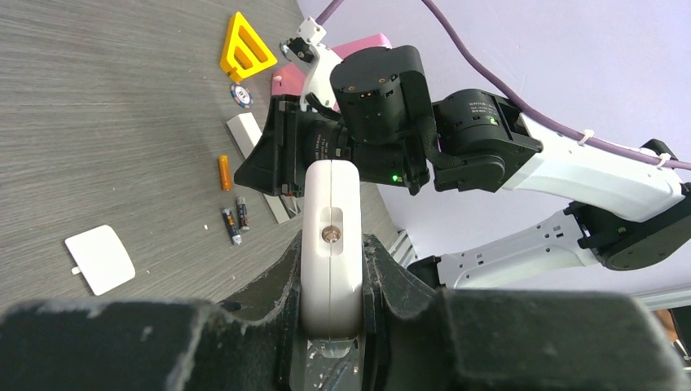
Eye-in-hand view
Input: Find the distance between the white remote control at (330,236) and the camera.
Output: The camera sees the white remote control at (330,236) at a depth of 9.5 centimetres.
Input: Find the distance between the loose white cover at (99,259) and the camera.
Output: The camera sees the loose white cover at (99,259) at a depth of 27.2 centimetres.
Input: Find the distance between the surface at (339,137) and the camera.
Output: The camera sees the surface at (339,137) at a depth of 32.3 centimetres.
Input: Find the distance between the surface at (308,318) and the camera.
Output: The camera sees the surface at (308,318) at a depth of 8.9 centimetres.
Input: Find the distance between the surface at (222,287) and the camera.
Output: The camera sees the surface at (222,287) at a depth of 36.5 centimetres.
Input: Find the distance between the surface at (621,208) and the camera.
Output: The camera sees the surface at (621,208) at a depth of 34.6 centimetres.
